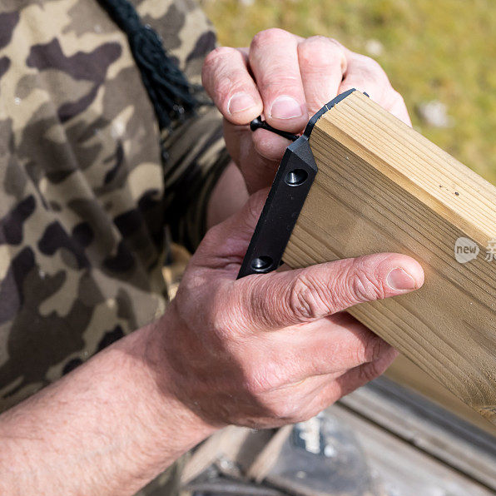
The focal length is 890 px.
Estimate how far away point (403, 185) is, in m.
0.287
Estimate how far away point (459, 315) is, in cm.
30.8
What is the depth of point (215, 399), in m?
0.398
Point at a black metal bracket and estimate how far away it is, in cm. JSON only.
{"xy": [284, 201], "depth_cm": 32.0}
